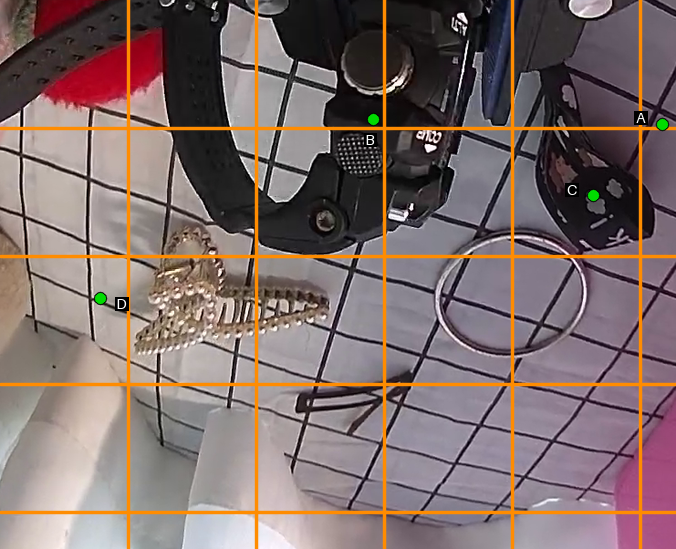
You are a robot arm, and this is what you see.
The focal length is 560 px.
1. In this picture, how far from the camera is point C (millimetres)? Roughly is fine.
198 mm
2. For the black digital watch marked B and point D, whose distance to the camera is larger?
point D
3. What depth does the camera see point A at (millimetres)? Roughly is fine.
193 mm
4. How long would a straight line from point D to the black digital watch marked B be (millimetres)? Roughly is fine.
262 mm
